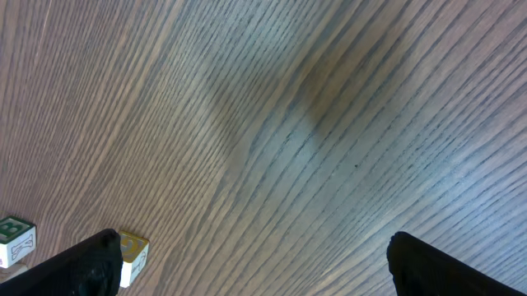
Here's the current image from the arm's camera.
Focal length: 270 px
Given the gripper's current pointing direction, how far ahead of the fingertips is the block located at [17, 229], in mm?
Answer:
About 127 millimeters.
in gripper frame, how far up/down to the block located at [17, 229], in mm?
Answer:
Down 109 millimeters.
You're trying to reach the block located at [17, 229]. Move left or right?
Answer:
Left.
